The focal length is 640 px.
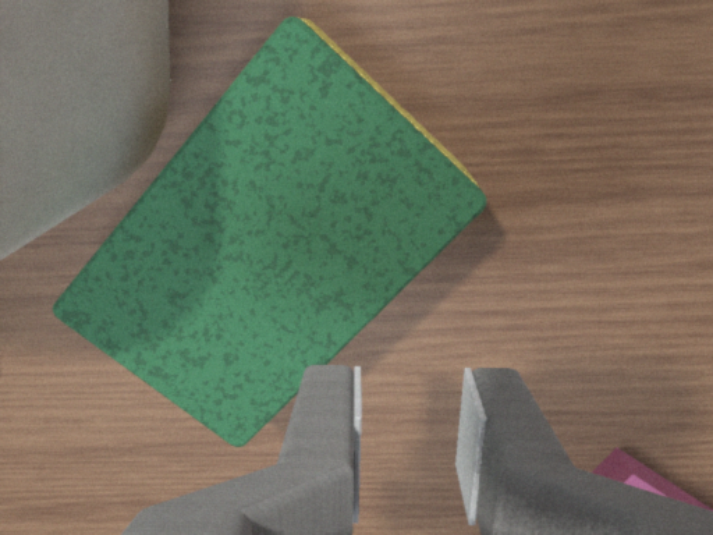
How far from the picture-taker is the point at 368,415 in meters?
0.191

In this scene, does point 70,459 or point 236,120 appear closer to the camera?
point 236,120

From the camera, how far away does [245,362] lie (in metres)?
0.150

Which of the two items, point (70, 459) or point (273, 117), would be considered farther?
point (70, 459)

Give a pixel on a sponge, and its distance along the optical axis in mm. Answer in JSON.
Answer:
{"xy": [270, 236], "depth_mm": 140}

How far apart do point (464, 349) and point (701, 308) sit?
6.6 cm

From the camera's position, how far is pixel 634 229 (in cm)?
17.0

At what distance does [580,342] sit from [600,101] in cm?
6.6

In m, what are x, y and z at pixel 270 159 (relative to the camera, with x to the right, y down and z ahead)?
(-0.018, -0.022, 0.134)

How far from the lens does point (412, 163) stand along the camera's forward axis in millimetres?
134

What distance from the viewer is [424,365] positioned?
0.185m

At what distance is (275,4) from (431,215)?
0.064m

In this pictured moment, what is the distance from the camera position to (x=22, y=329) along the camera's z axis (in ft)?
0.598

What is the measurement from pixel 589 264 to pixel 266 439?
106mm

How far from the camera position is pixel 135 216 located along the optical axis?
138mm

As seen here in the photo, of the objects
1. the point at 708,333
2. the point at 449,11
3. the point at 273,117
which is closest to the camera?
the point at 273,117

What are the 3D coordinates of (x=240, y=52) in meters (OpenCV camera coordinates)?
(-0.028, -0.052, 0.156)

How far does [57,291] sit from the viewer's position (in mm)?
178
